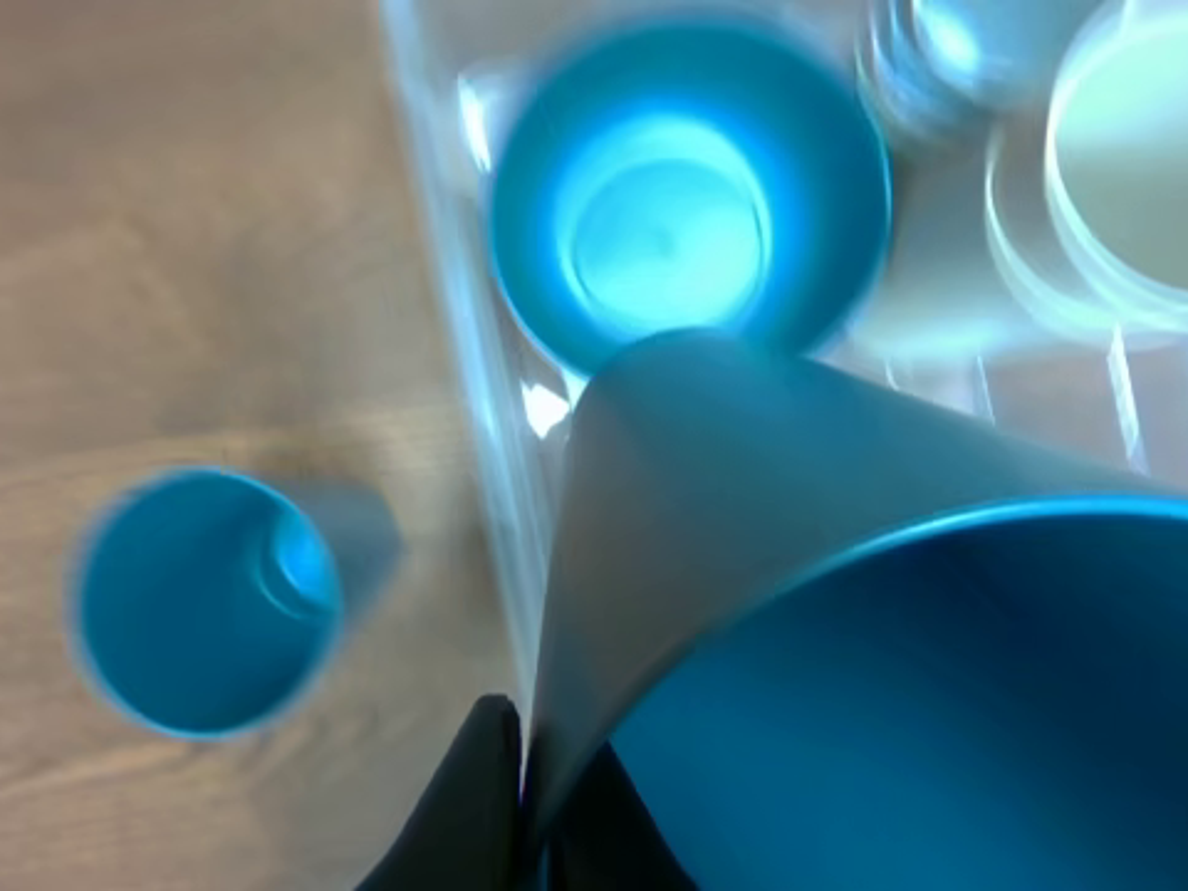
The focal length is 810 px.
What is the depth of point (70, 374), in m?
0.438
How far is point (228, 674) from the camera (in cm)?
32.3
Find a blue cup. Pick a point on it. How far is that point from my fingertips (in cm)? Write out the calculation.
Where the fingertips would meet: at (532, 732), depth ≈ 9.5 cm
Blue cup: at (689, 209), depth ≈ 40.0 cm
Ahead = object depth - fingertip depth = 40.0 - 9.5 = 30.5 cm
Right of the fingertips ≈ 7.5 cm
Down from the fingertips ≈ -15.3 cm
Straight-line distance = √(ahead² + right² + down²) = √(30.5² + 7.5² + (-15.3)²) = 34.9 cm
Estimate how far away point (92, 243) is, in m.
0.438
